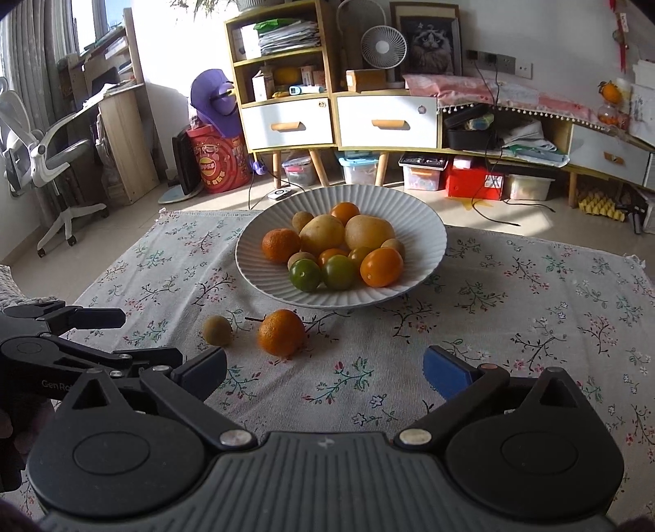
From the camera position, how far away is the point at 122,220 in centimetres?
137.3

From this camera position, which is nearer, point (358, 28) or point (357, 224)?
point (357, 224)

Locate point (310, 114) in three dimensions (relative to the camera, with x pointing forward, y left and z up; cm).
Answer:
(101.9, 5.5, 60.7)

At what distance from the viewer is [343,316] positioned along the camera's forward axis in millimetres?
252

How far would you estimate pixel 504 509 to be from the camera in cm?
3.1

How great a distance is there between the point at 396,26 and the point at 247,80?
0.649 meters

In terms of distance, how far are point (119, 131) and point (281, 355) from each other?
6.019ft

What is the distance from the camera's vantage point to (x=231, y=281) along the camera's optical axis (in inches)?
12.09

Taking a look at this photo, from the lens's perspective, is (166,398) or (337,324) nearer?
(166,398)

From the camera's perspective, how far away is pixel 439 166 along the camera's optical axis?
1.023 m

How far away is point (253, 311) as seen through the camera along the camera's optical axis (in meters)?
0.280

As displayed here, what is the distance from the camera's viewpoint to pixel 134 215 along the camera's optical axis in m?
1.393

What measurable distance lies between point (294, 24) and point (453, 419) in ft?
3.902

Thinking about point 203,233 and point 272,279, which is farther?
point 203,233

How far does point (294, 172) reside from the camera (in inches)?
48.98

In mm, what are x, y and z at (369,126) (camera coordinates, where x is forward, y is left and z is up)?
(998, -159, 547)

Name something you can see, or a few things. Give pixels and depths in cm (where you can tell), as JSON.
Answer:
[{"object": "white ribbed bowl", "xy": [418, 213], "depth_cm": 31.5}, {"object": "small brown fruit", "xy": [217, 330], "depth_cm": 24.4}, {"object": "office chair", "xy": [41, 156]}]

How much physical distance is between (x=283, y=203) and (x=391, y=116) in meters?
0.813
